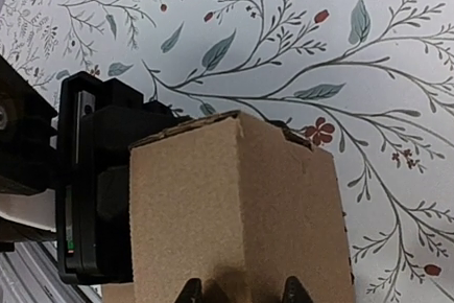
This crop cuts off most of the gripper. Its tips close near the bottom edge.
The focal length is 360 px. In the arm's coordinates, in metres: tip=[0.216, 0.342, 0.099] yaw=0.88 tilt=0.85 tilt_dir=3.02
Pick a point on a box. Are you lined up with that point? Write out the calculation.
Box: pixel (237, 210)
Where the gripper would land if it went straight down: (241, 292)
Gap right in the image ≈ 0.001 m
Gap up in the image ≈ 0.024 m
Image right, in the arm's axes = (cos(yaw), sin(yaw)) = (cos(0.88), sin(0.88)) = (0.637, 0.771)
Image up, in the arm's axes = (-sin(yaw), cos(yaw)) = (-0.771, 0.637)
Move = gap right × image right + gap up × image up = 0.001 × (0.637, 0.771) + 0.024 × (-0.771, 0.637) = (-0.018, 0.016) m
Target = tip + move = (0.216, 0.342) + (-0.018, 0.016) = (0.198, 0.358) m
Distance to move = √((-0.018)² + 0.016²) = 0.024 m
Lined up (within 0.02 m)? 0.024 ≥ 0.02, so no
